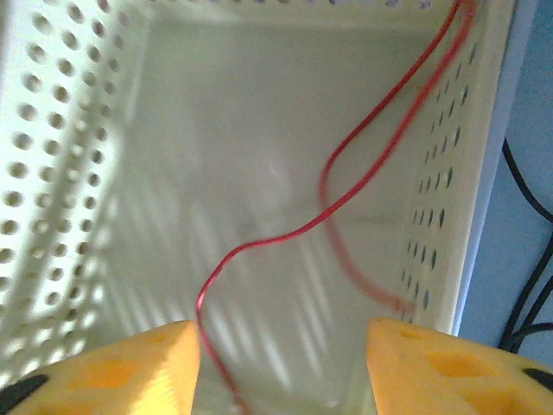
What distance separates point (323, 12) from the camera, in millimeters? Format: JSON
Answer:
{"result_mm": 189}
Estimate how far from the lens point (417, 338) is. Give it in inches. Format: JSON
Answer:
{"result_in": 3.0}
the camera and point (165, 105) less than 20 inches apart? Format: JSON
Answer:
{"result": true}
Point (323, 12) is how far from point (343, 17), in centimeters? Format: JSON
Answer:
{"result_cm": 1.2}
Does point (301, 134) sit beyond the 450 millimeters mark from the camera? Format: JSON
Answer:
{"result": false}
